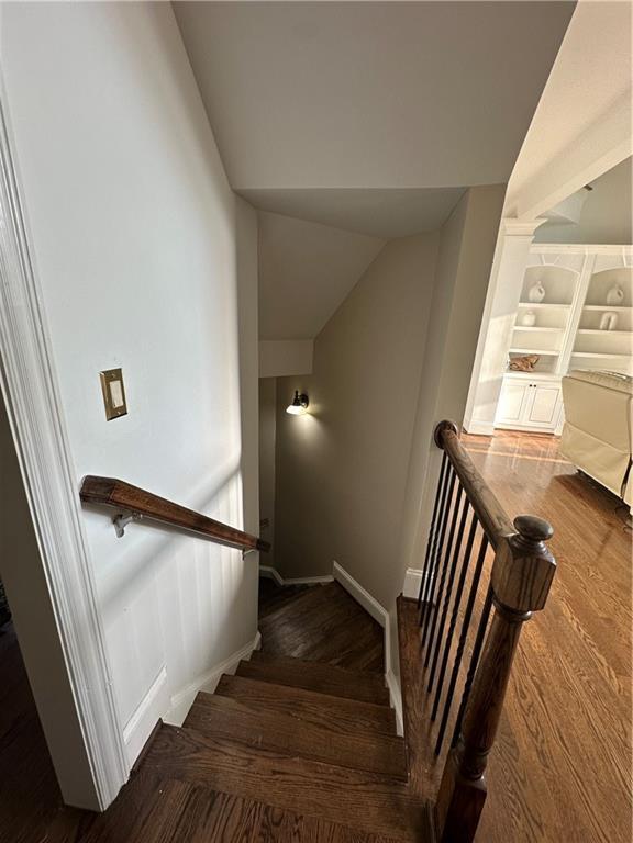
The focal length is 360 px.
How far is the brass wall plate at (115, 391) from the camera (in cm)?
88.2
